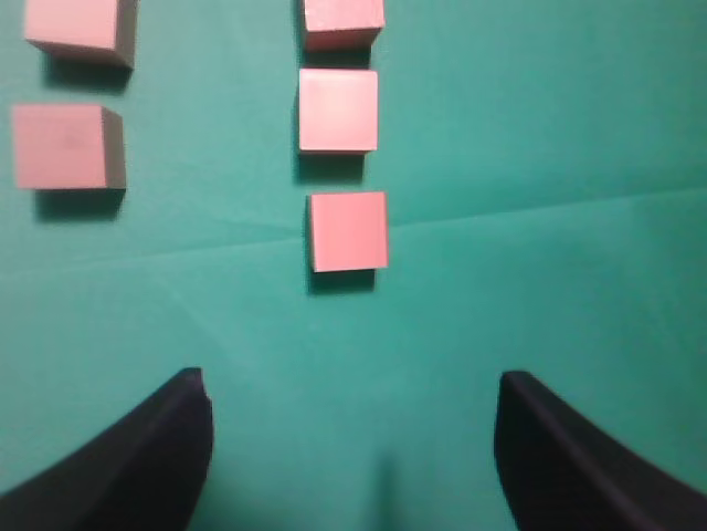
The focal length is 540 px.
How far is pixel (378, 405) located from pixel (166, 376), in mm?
Around 94 mm.

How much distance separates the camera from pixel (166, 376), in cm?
Around 23.5 cm.

